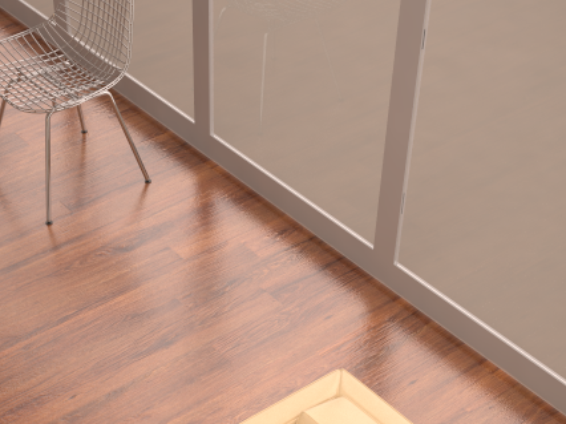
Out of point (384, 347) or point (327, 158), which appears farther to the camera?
point (327, 158)

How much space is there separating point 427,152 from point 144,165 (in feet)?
4.55

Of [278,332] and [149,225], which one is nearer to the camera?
[278,332]

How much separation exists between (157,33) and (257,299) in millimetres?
1247

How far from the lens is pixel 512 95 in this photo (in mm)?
3310

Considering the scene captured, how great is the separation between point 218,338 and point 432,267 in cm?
73

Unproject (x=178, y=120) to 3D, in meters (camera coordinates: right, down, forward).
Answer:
(-0.42, -0.36, 4.75)

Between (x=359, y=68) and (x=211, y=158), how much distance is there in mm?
1069

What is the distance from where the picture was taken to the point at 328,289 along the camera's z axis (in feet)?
13.3

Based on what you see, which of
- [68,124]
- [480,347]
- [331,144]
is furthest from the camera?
[68,124]

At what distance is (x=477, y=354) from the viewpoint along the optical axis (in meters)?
3.81

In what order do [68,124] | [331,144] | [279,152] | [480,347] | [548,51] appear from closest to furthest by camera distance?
1. [548,51]
2. [480,347]
3. [331,144]
4. [279,152]
5. [68,124]

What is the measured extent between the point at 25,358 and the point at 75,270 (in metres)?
0.47

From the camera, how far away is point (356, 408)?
8.00 feet

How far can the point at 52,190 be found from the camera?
4480mm

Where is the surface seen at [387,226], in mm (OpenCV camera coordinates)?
(345, 51, 3932)

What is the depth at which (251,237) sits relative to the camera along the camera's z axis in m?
4.28

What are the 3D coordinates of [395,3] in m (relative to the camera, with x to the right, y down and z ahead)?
(0.33, -0.60, 3.55)

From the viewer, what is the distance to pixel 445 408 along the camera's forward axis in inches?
142

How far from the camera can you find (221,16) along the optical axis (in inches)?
168

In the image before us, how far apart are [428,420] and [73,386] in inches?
43.6

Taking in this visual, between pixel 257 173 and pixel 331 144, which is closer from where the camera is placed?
pixel 331 144

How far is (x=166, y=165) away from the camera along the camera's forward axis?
4642mm
